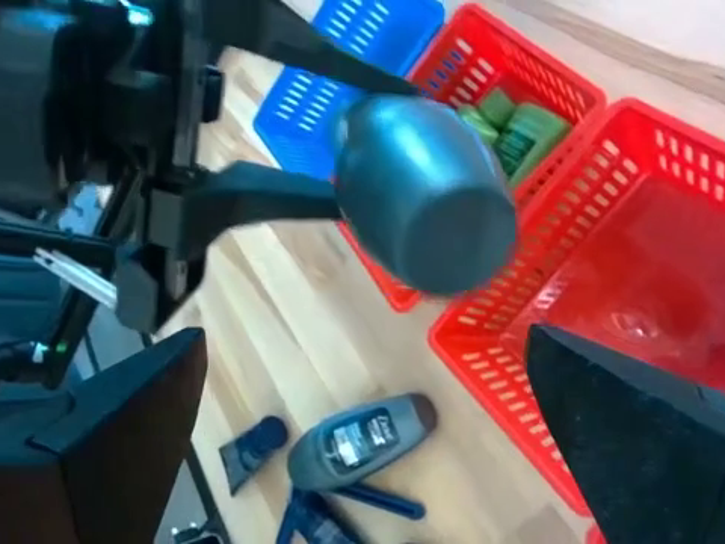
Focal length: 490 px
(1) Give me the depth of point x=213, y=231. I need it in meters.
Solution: 0.179 m.
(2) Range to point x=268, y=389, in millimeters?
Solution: It's roughly 442 mm from the lens.
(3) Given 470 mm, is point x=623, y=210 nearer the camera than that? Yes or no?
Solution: yes
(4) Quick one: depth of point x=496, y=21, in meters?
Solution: 0.272 m.
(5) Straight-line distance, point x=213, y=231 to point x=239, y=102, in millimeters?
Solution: Looks like 400 mm.
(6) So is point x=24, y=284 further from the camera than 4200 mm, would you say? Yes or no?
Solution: no
